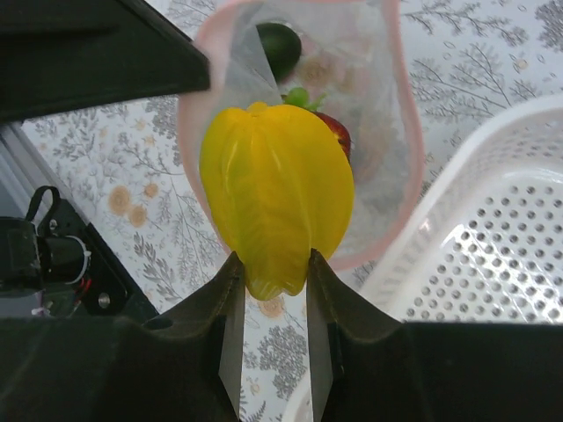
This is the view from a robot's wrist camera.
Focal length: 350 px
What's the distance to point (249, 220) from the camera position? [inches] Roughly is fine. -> Estimated at 5 in.
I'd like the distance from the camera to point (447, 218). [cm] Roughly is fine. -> It's about 30 cm away.
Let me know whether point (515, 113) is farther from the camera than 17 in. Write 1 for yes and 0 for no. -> 0
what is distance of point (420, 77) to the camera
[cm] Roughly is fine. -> It's 33 cm away.
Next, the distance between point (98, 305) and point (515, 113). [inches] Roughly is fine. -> Estimated: 19 in.
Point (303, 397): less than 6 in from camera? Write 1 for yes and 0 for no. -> 0
